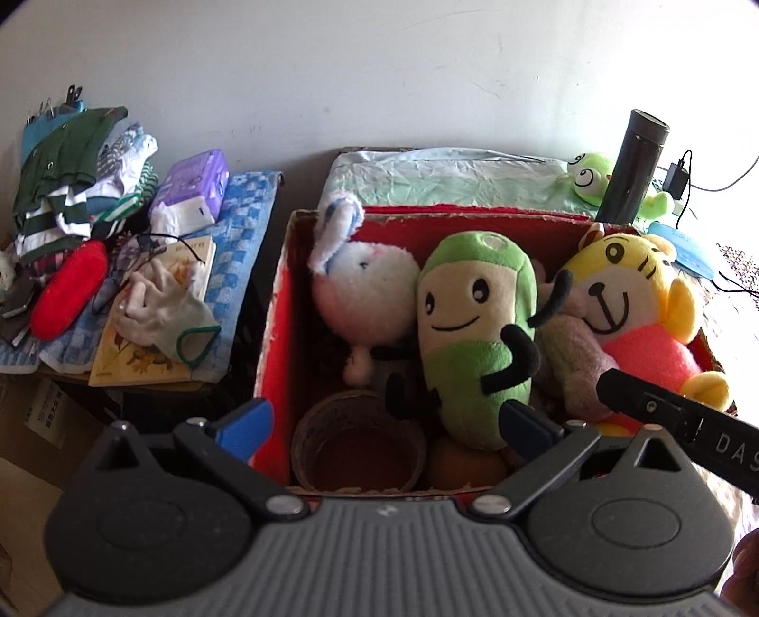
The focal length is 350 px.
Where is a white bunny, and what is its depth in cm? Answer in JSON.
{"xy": [365, 284], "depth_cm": 22.2}
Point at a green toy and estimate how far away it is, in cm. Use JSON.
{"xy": [478, 320], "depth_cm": 19.0}
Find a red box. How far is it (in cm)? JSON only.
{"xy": [288, 363], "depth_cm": 20.9}
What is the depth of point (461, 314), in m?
0.195
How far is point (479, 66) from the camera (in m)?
0.496
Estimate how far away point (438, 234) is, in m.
0.259
